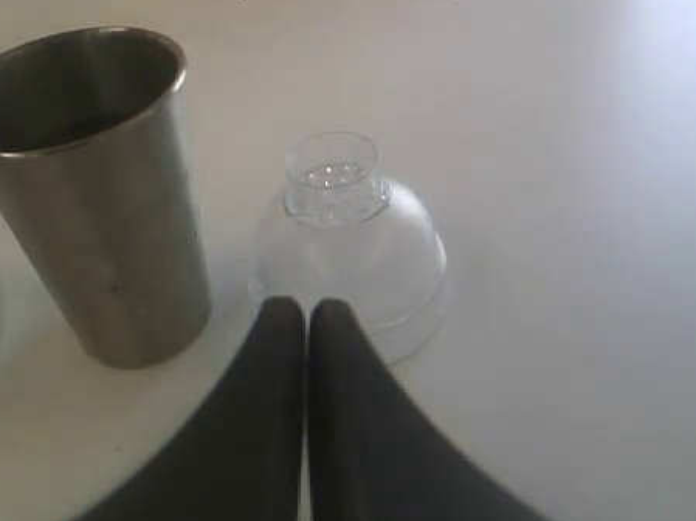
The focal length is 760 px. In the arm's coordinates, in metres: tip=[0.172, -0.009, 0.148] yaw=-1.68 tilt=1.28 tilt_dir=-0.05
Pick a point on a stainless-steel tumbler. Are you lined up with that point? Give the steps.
Stainless-steel tumbler: pixel (65, 124)
Going straight down, the gripper lands: below the picture
Gap right in the picture ≈ -0.108 m
Gap up in the picture ≈ 0.191 m
Picture right, in the arm's axes = (cos(yaw), sin(yaw)) = (cos(-1.68), sin(-1.68)) = (-0.109, -0.994)
Picture up, in the arm's axes = (-sin(yaw), cos(yaw)) = (0.994, -0.109)
Move = gap right × picture right + gap up × picture up = -0.108 × (-0.109, -0.994) + 0.191 × (0.994, -0.109) = (0.202, 0.087) m
Target = tip + move = (0.172, -0.009) + (0.202, 0.087) = (0.374, 0.078) m
Distance to move = √(0.202² + 0.087²) = 0.220 m
Lined up (within 0.02 m)? 0.220 ≥ 0.02, so no
